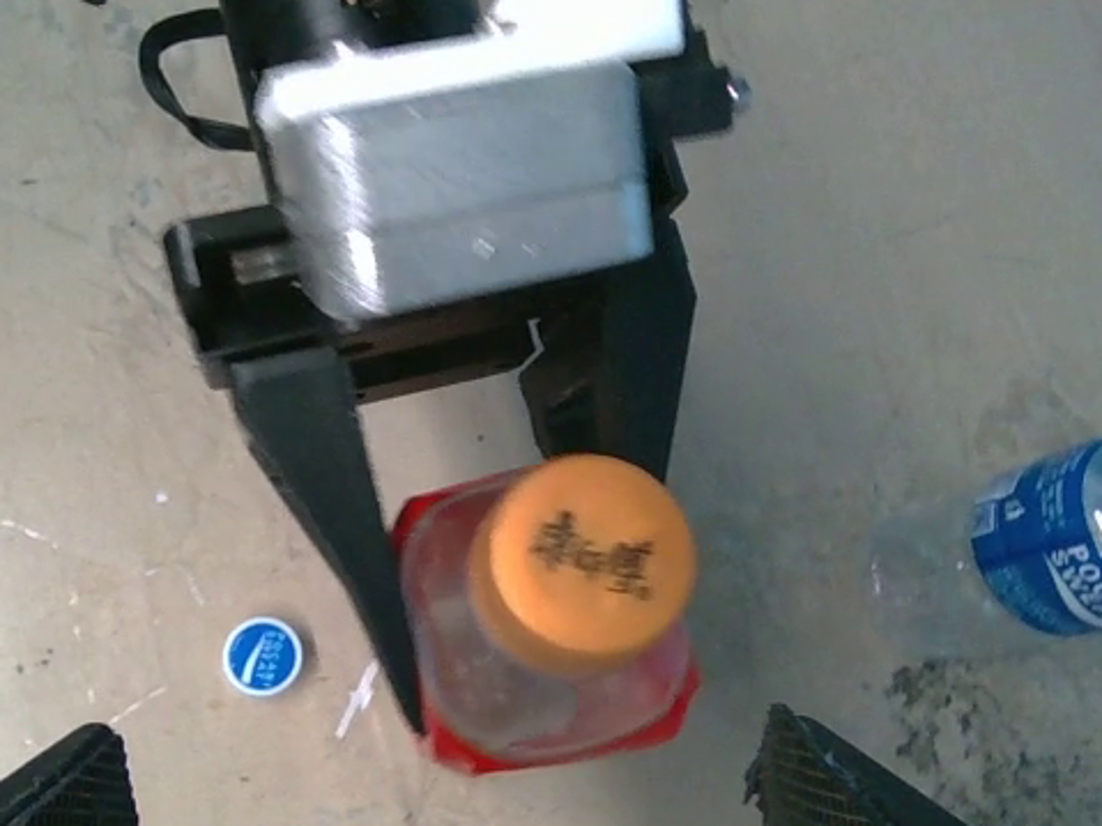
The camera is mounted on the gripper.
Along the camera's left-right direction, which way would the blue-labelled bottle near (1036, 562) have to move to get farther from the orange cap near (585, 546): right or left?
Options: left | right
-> right
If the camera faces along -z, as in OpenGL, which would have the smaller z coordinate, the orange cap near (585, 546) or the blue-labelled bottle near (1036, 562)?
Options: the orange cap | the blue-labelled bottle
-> the blue-labelled bottle
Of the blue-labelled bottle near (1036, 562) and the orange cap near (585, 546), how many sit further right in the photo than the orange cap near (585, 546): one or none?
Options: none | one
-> one
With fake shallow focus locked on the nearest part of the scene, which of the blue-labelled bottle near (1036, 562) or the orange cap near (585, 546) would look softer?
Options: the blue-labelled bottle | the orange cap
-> the blue-labelled bottle
